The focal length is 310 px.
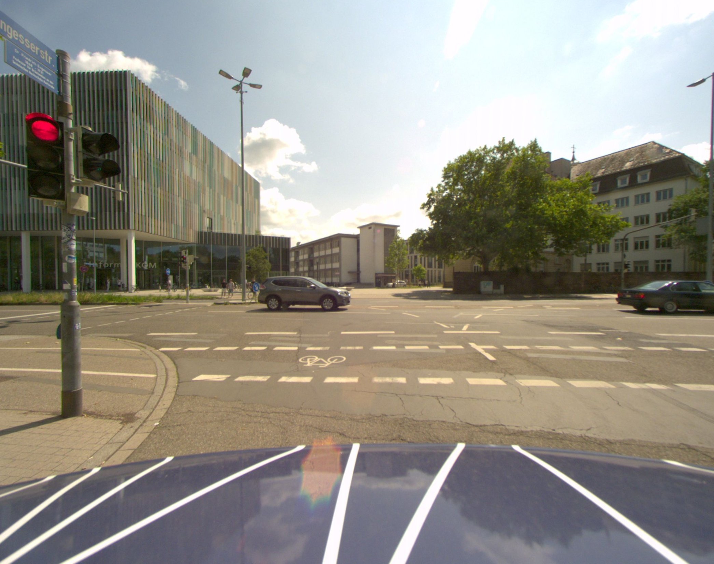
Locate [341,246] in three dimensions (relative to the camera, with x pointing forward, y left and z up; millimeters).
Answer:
(66292, 3340, 7633)

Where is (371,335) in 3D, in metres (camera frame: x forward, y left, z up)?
(9.55, -0.45, -1.66)

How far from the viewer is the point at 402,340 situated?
8719 mm

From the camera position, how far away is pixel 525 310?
56.3 ft

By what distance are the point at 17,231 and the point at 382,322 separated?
54.9 metres

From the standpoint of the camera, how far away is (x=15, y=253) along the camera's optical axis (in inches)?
1804

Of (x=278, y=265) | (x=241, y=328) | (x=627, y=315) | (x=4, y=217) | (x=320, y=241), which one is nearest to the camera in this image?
(x=241, y=328)

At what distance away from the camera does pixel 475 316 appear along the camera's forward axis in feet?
46.7

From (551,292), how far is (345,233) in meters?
41.8

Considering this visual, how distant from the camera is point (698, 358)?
688cm

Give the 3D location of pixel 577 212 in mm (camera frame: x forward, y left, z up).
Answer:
(27246, -19210, 6001)

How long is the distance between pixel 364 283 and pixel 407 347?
57347mm

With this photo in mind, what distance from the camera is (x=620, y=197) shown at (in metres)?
47.5

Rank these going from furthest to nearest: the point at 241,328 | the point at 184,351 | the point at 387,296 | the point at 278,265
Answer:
the point at 278,265 → the point at 387,296 → the point at 241,328 → the point at 184,351

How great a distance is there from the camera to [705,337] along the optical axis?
9.64m

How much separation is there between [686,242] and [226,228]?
70.2m

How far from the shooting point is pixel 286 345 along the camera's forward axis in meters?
7.89

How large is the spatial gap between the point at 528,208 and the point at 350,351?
29787 millimetres

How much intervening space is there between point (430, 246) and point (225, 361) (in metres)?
33.7

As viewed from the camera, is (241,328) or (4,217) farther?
(4,217)

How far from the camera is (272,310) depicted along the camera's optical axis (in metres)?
15.0

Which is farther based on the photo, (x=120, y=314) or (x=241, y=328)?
(x=120, y=314)
